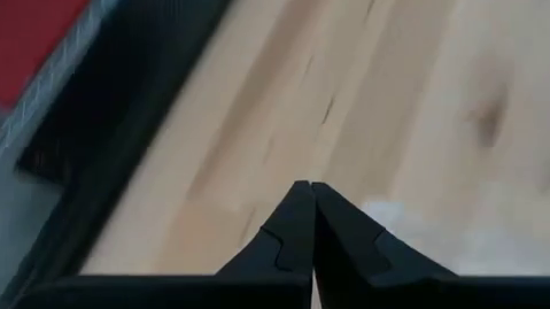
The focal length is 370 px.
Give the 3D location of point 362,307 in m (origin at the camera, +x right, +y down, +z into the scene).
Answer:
(0.014, 0.025, 0.061)

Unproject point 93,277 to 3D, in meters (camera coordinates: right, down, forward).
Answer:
(-0.017, 0.012, 0.036)

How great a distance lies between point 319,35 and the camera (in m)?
0.282

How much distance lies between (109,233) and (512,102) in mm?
280

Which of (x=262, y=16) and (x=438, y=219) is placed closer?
(x=438, y=219)

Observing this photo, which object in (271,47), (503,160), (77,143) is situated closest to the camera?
(503,160)

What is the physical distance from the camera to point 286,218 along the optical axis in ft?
0.263

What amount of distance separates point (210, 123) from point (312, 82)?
8.3 cm

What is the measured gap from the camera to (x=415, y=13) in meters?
0.259

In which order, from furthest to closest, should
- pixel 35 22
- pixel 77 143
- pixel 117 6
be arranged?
1. pixel 35 22
2. pixel 117 6
3. pixel 77 143

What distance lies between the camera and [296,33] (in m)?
0.291

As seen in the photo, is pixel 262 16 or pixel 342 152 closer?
pixel 342 152

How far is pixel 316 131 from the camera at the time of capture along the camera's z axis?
249mm

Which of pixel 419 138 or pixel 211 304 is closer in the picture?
pixel 211 304

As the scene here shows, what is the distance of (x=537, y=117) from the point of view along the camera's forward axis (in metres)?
0.203

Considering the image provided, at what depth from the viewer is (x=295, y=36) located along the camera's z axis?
290mm

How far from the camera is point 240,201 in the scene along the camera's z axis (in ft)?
0.814

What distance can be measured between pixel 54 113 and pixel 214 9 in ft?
1.347

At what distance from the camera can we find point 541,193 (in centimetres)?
18.9

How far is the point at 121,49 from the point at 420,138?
537mm

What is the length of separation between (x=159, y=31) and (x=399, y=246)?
602mm

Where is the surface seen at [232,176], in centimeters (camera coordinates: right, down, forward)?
(-2.9, 1.5, 25.8)
